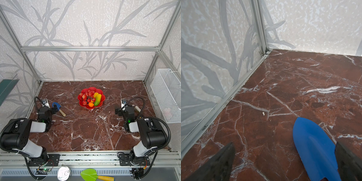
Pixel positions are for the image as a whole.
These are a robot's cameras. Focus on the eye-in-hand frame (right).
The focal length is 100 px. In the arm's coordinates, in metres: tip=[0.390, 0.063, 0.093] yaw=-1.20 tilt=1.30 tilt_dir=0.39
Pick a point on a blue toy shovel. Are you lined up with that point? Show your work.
Blue toy shovel: at (312, 144)
Spot straight below the gripper: (286, 171)
Gap right in the picture ≈ 0.044 m
Gap up in the picture ≈ 0.032 m
Picture right, in the arm's axes = (cos(yaw), sin(yaw)) = (cos(-1.20), sin(-1.20)) = (0.362, -0.932)
Picture up, in the arm's axes = (-sin(yaw), cos(yaw)) = (0.932, 0.362)
Move = gap right · picture right + gap up · picture up = 0.044 · (0.362, -0.932) + 0.032 · (0.932, 0.362) = (0.046, -0.029) m
Goal = tip + move = (0.390, 0.063) + (0.046, -0.029) = (0.436, 0.034) m
Length of the move = √(0.046² + (-0.029)²) = 0.054 m
Lined up (within 0.02 m)? 0.054 ≥ 0.02, so no
